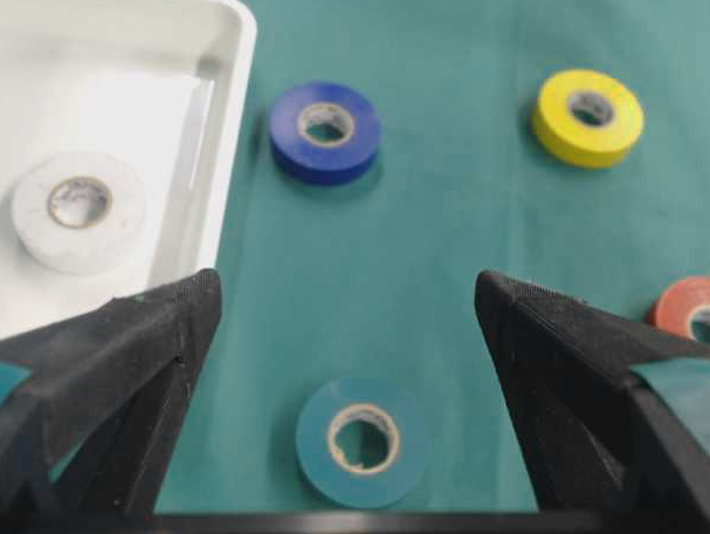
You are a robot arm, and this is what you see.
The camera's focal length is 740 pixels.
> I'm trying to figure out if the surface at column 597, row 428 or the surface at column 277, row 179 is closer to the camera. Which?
surface at column 597, row 428
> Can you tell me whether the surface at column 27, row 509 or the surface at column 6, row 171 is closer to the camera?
surface at column 27, row 509
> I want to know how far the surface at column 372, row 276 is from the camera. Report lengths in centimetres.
46.0
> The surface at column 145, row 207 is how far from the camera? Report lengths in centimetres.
43.9
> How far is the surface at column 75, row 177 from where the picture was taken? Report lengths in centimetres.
43.9
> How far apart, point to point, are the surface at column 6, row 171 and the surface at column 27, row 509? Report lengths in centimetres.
42.3
